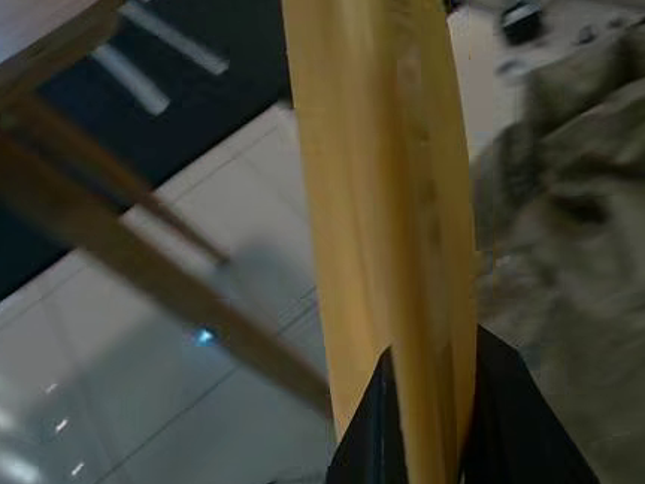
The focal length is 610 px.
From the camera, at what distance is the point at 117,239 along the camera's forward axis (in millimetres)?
566

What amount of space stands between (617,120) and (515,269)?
0.16 m

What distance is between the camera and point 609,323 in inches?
17.80

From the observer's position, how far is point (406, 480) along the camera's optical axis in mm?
66

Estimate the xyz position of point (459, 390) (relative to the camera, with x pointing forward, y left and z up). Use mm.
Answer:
(74, -17, -18)

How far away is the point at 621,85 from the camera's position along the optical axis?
55.1 centimetres

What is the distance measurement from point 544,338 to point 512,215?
0.500ft

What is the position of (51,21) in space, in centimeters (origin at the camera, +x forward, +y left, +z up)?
(43.6, 18.0, 14.7)

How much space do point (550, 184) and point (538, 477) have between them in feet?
1.83

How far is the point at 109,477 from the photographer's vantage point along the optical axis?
3.620 ft

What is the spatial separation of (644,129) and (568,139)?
0.07 m

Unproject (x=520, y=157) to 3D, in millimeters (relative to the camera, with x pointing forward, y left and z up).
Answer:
(608, -198, 85)

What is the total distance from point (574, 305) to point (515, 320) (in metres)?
0.05

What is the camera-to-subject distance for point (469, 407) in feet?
0.25

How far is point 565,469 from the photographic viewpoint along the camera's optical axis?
0.223 feet

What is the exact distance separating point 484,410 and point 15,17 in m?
0.49

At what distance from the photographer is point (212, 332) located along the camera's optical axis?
25.78 inches

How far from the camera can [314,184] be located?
18.8 centimetres
